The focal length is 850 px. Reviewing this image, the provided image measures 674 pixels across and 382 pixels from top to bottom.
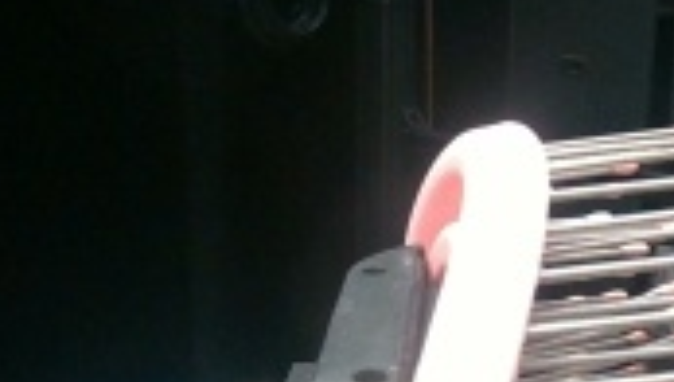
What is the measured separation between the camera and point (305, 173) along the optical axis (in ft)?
5.021

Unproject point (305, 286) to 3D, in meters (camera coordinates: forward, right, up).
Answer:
(1.572, -0.054, -0.177)

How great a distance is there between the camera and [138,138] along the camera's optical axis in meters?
1.333

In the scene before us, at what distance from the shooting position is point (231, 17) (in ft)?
4.578

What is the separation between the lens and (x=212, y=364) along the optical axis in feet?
4.858

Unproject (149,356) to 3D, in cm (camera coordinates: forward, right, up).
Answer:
(140.5, -29.7, -26.9)

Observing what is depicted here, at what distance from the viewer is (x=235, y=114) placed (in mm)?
1431

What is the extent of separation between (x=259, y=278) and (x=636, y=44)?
2.565 ft

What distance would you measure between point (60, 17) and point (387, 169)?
1.868 ft

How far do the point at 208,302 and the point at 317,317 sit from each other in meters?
0.234

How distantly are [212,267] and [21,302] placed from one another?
11.98 inches

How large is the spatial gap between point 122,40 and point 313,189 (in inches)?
16.63

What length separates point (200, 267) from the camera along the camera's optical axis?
1.435 meters

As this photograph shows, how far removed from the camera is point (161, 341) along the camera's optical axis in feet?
4.636

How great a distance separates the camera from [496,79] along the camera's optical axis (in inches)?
59.46

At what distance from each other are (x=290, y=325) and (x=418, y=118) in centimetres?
44.3

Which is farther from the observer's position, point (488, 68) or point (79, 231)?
point (488, 68)

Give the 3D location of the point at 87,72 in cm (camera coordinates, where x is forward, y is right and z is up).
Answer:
(126.6, -34.2, 16.3)

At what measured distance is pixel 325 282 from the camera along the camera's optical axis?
5.247ft

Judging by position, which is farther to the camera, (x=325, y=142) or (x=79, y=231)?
(x=325, y=142)
